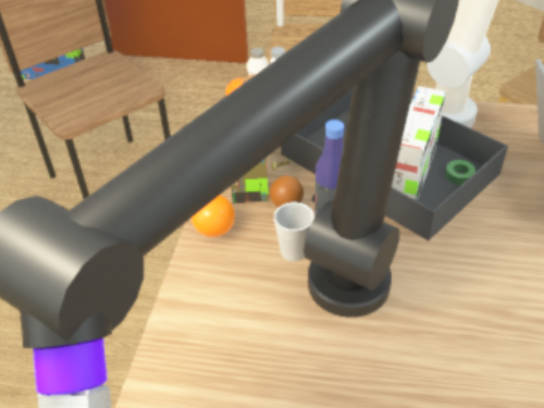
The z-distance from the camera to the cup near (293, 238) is 110.9 cm.
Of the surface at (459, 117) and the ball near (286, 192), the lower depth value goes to the ball near (286, 192).
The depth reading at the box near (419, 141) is 115.8 cm.
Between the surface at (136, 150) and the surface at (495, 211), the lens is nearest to the surface at (495, 211).
